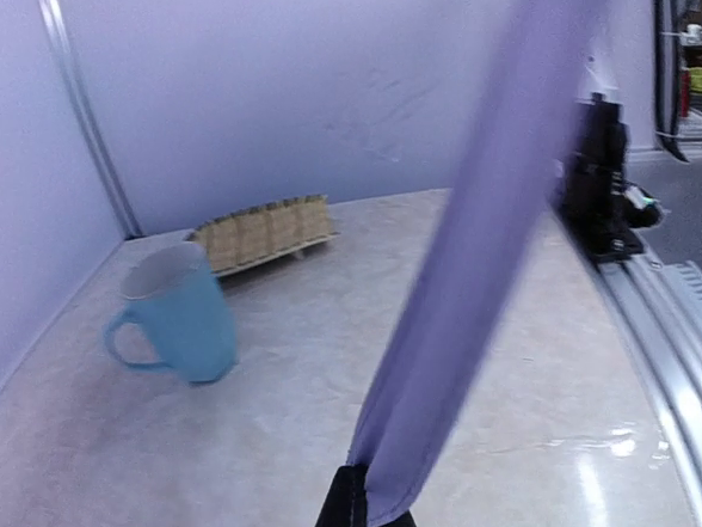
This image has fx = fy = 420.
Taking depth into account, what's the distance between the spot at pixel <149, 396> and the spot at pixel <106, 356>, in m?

About 0.115 m, straight-line.

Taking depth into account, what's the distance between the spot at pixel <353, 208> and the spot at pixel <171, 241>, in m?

About 0.310 m, straight-line.

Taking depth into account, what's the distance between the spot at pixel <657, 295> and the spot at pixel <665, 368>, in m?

About 0.091 m, straight-line.

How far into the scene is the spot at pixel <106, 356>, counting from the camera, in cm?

The spot at pixel <106, 356> sits about 42.9 cm away.

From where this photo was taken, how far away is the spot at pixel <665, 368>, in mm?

Close to 257 mm.

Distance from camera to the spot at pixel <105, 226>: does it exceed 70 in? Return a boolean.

False

